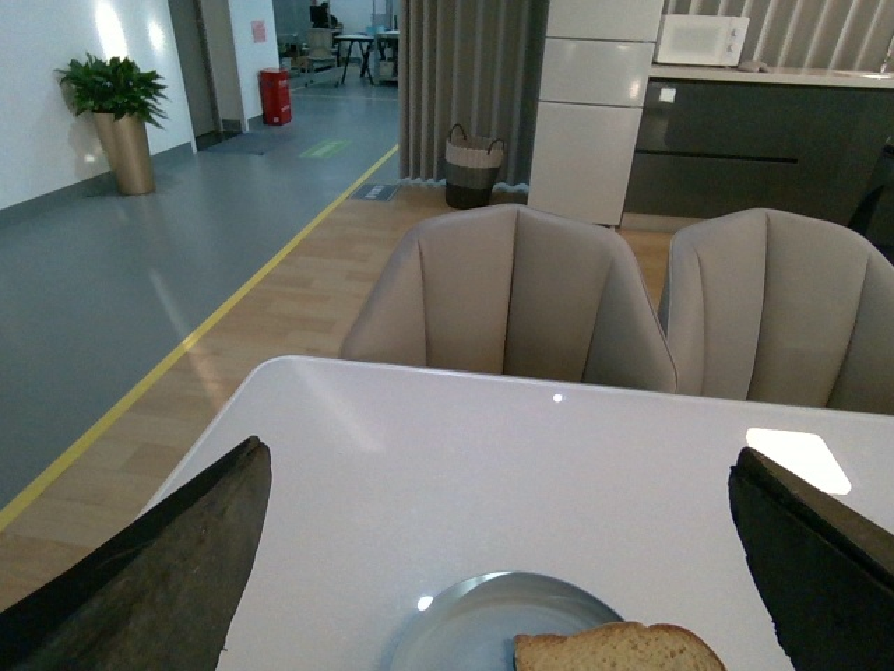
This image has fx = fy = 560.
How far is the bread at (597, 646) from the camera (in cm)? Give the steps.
Actual span ≈ 13.2 cm
Opposite edges: (514, 646), (708, 646)
Span in the image = 708 - 514 = 194 px
Distance = focal length · actual span / span in the image = 560 · 13.2 / 194 = 38.1 cm
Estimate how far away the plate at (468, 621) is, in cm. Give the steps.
Actual span ≈ 15.9 cm
Opposite edges: (409, 621), (618, 621)
Span in the image = 618 - 409 = 209 px
Distance = focal length · actual span / span in the image = 560 · 15.9 / 209 = 42.6 cm
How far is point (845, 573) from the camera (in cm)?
7.3
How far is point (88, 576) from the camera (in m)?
0.07
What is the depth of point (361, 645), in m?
0.42
